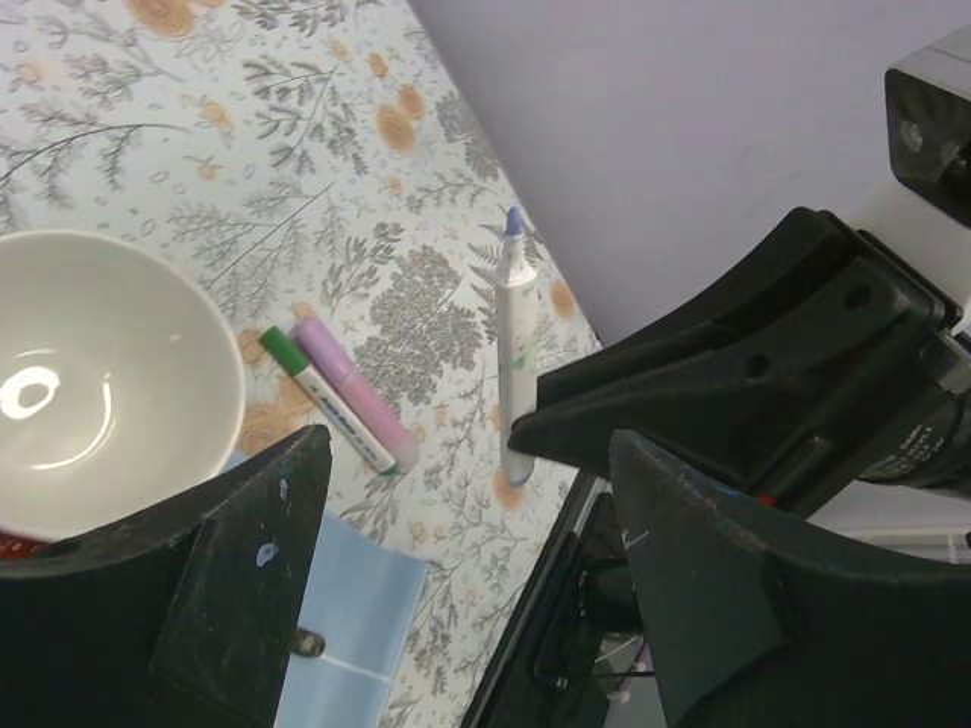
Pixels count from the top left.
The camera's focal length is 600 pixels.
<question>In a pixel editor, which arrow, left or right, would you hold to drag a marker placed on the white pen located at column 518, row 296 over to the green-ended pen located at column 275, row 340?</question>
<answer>left</answer>
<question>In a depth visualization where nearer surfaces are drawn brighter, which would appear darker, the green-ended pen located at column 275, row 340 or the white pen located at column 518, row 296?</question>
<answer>the green-ended pen</answer>
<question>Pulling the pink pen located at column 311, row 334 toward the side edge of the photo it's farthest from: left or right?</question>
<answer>right</answer>
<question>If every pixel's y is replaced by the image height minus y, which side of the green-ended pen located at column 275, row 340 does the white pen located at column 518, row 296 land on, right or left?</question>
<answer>right</answer>
